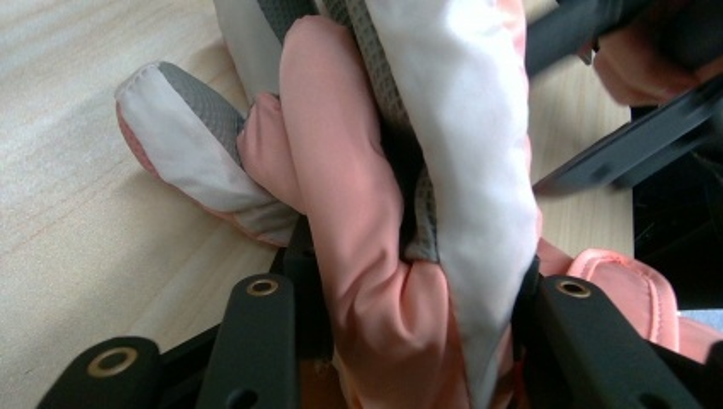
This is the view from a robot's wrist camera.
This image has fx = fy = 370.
**Question:** quick check: the spot at pixel (106, 169) or the spot at pixel (324, 135) closer to cam?
**Answer:** the spot at pixel (324, 135)

**Question:** quick check: the spot at pixel (512, 193) or the spot at pixel (108, 259) closer to cam?
**Answer:** the spot at pixel (512, 193)

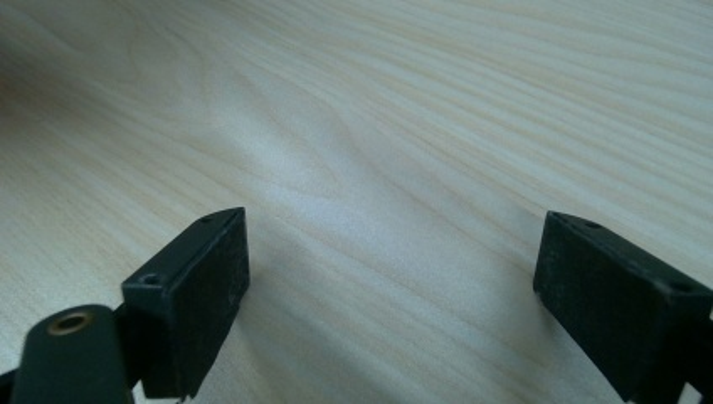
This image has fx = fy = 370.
**Question:** quick check: the spot at pixel (614, 138) or the spot at pixel (643, 384) closer to cam?
**Answer:** the spot at pixel (643, 384)

**Question:** quick check: the spot at pixel (254, 51) or the spot at pixel (305, 308) closer to cam?
**Answer:** the spot at pixel (305, 308)

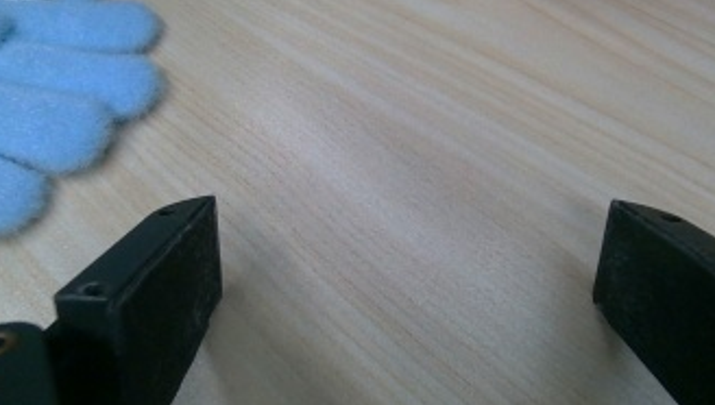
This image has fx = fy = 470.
**Question:** quick check: the spot at pixel (600, 38) or the spot at pixel (713, 327) closer to cam?
**Answer:** the spot at pixel (713, 327)

**Question:** quick check: the spot at pixel (465, 77) or the spot at pixel (297, 373) closer to cam?
**Answer:** the spot at pixel (297, 373)

